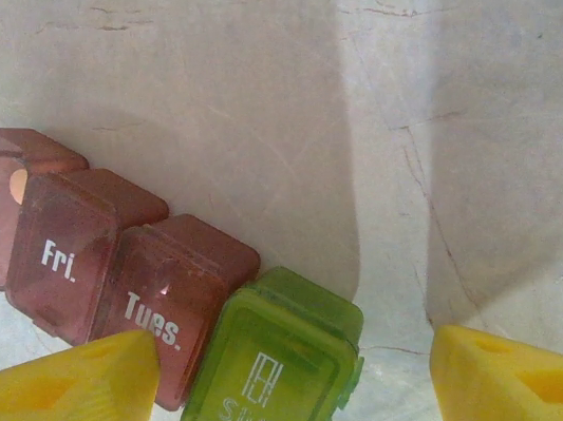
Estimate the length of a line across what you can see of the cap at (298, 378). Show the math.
True size: about 2.9 cm
Endpoints: (210, 345), (347, 397)
Apparent size = sqrt((347 - 210)^2 + (397 - 345)^2) = 147 px
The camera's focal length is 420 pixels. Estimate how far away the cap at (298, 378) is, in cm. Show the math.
Depth = focal length * true size / apparent size = 420 * 2.9 / 147 = 8.3 cm
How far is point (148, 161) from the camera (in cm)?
11.3
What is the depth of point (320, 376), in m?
0.078
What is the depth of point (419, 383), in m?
0.098
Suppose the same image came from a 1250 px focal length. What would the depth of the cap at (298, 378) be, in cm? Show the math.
Depth = focal length * true size / apparent size = 1250 * 2.9 / 147 = 24.7 cm
